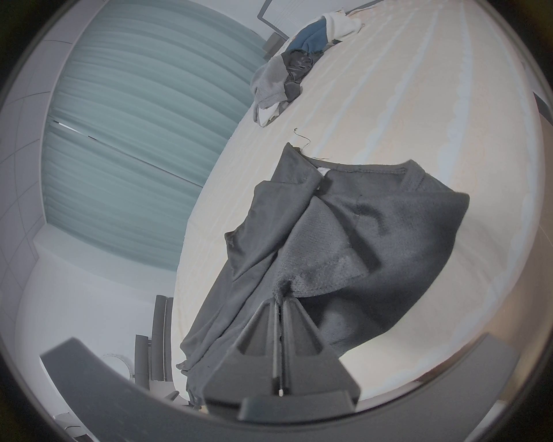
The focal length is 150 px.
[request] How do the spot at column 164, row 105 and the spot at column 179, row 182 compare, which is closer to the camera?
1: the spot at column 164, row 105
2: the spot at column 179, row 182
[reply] 1
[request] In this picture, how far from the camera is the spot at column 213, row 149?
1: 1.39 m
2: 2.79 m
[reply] 1
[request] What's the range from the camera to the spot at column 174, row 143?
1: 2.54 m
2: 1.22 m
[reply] 2
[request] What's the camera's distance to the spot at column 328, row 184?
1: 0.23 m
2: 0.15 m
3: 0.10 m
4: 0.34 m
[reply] 2
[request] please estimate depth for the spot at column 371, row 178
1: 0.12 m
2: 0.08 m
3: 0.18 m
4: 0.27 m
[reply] 1
